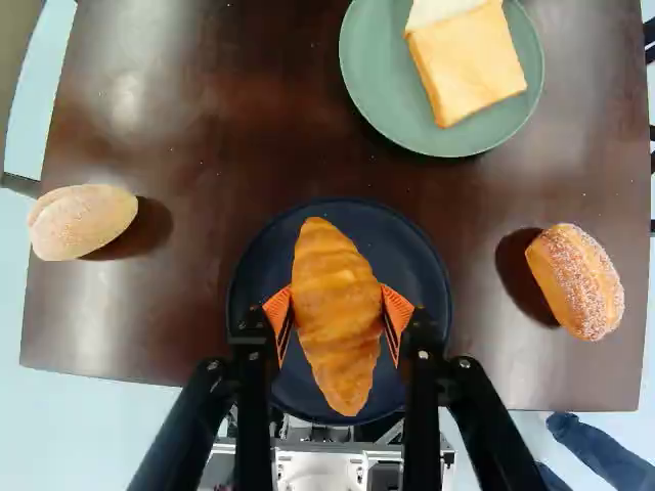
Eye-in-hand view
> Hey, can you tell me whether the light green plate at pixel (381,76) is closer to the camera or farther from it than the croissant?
farther
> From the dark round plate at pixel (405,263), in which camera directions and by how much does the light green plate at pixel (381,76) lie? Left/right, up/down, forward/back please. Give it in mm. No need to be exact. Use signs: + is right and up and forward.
(-29, +232, +5)
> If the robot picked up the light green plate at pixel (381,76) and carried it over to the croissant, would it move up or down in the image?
down
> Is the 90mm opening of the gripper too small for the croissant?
No.
